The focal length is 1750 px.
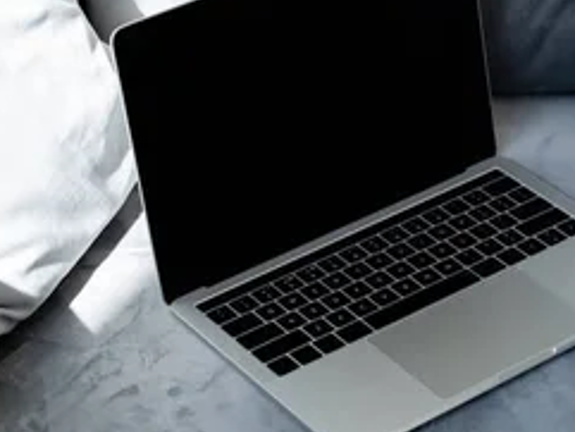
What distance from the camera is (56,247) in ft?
4.26

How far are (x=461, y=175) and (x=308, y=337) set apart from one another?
0.24m

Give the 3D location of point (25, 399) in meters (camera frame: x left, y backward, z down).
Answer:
(0.18, -1.24, 0.13)

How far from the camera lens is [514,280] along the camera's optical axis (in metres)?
1.32

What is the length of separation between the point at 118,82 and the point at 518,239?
13.0 inches

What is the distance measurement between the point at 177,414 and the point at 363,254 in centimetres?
21

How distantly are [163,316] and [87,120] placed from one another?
0.53ft

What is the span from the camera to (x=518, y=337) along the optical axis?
126 cm

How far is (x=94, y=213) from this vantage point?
134cm

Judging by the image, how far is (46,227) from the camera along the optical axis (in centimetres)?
129

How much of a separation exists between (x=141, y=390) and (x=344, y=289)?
176mm

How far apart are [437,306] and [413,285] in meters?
0.03

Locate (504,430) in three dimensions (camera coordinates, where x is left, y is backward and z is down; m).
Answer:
(-0.15, -1.20, 0.15)

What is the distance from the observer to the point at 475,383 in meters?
1.23

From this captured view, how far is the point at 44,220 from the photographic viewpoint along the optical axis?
4.24 ft

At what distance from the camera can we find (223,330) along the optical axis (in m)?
1.29

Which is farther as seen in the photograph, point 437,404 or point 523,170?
point 523,170

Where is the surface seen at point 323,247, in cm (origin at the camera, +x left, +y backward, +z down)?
(-3, -136, 2)

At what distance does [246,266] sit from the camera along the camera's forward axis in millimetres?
1341
